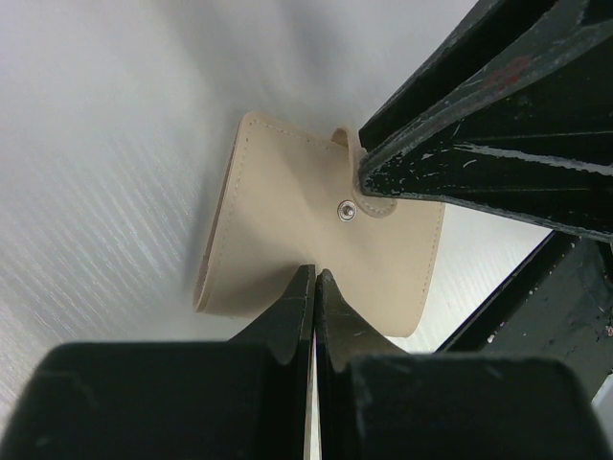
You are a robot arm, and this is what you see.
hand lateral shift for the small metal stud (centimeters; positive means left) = -1.4
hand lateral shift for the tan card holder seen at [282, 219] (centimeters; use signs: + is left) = 1.2
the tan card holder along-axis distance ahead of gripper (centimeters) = 1.3
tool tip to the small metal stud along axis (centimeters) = 2.4
